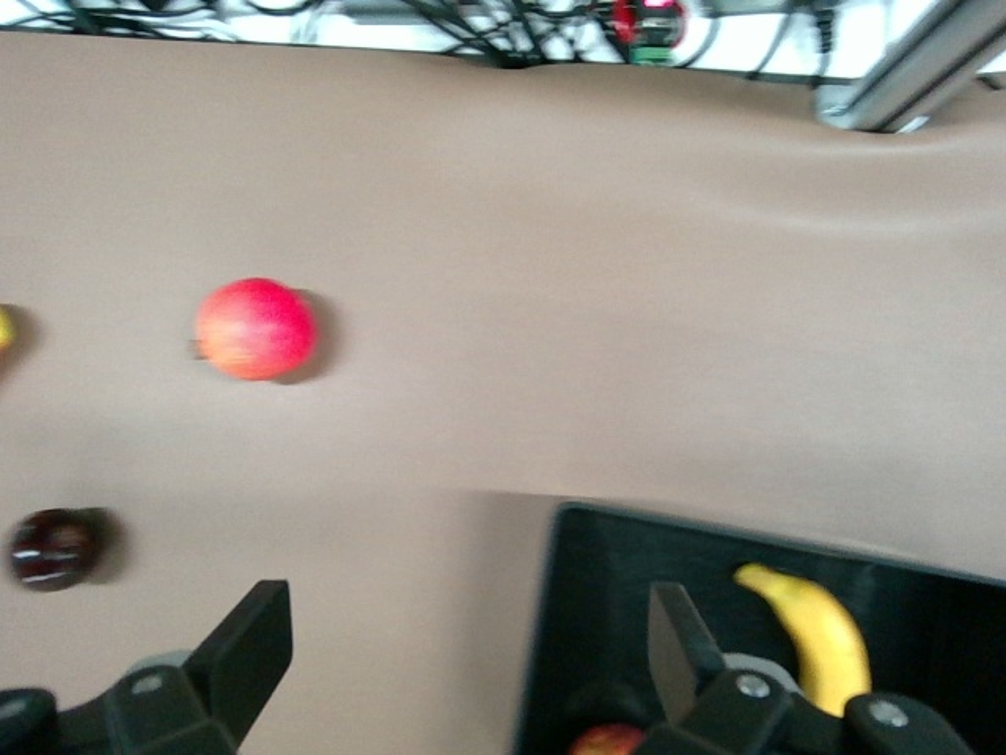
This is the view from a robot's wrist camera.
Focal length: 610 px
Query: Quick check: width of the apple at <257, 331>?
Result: 79 mm.
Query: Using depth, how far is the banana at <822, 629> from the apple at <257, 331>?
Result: 444 mm.
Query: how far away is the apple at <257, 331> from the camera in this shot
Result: 420 mm.
